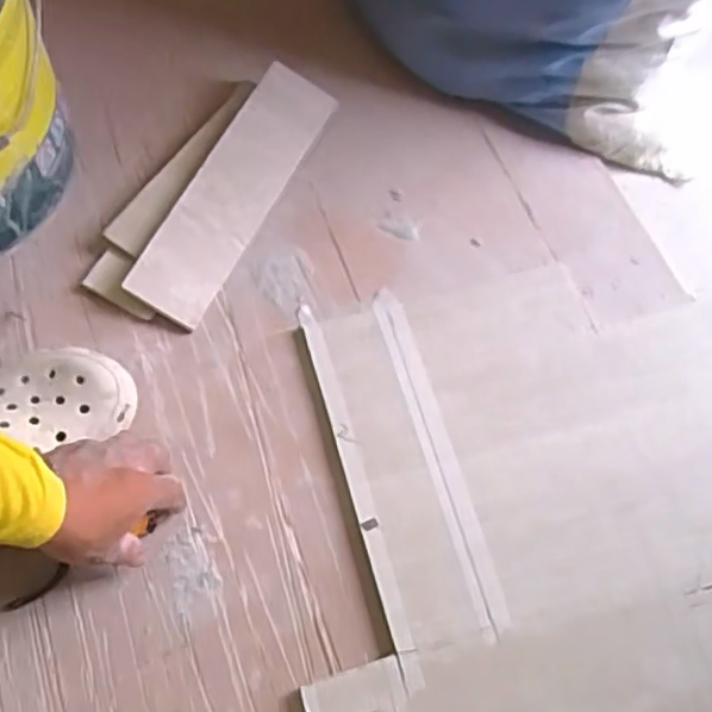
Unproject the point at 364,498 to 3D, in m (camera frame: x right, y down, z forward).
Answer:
(0.007, 0.112, 0.605)

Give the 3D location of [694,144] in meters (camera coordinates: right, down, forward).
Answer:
(0.345, -0.216, 0.798)

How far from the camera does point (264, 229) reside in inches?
28.43

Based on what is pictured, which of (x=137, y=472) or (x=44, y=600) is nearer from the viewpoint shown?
(x=137, y=472)

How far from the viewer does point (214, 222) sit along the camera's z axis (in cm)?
70.7

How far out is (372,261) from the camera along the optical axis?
71.5 centimetres

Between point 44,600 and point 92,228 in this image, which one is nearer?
point 44,600

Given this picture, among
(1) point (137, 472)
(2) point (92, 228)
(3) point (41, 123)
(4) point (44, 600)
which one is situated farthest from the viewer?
(2) point (92, 228)

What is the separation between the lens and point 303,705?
0.550 meters

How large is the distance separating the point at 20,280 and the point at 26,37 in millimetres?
212

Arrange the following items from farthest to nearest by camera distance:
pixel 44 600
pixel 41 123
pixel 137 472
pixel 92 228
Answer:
pixel 92 228, pixel 41 123, pixel 44 600, pixel 137 472

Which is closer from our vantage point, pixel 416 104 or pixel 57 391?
pixel 57 391

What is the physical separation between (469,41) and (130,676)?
2.039 feet

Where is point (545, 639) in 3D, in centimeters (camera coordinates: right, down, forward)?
(14.0, 20.9, 56.7)

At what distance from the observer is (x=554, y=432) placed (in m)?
0.641

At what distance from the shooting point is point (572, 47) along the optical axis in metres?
0.701

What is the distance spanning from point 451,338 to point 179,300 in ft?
0.794

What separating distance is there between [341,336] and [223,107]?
0.914 ft

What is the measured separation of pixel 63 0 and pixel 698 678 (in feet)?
3.077

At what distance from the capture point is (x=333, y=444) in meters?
0.634

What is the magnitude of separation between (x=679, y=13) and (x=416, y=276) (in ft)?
1.045

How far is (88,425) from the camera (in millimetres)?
599

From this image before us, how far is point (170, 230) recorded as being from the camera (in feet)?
2.248
